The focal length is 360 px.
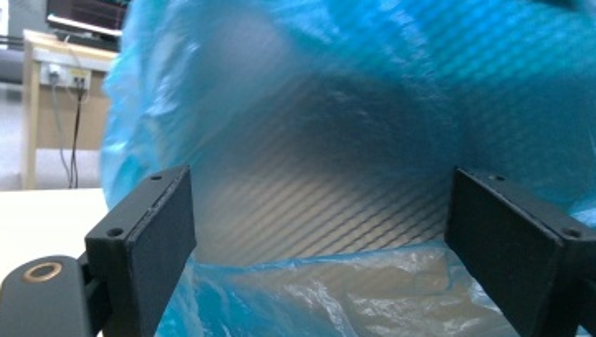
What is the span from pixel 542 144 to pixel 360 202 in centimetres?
5.2

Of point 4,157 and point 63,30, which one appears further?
point 4,157

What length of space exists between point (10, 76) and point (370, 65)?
3571 millimetres

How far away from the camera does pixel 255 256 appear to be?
11.0cm

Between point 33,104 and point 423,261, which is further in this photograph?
point 33,104

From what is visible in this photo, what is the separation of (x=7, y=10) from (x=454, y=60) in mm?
4241

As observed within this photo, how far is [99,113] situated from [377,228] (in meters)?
1.621

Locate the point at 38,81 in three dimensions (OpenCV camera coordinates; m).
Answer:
(-0.976, -0.326, 1.311)

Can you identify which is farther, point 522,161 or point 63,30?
point 63,30

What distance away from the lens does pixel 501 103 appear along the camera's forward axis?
0.097m

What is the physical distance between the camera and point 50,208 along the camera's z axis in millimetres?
433

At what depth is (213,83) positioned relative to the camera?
102mm

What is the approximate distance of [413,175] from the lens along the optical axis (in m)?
0.103

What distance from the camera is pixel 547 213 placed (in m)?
0.072

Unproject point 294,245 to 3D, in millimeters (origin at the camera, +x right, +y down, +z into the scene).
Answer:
(-1, 23, 108)

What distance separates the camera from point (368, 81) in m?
0.097

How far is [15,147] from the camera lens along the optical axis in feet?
6.724

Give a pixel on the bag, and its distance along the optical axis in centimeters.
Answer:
[335,118], 10.0 centimeters
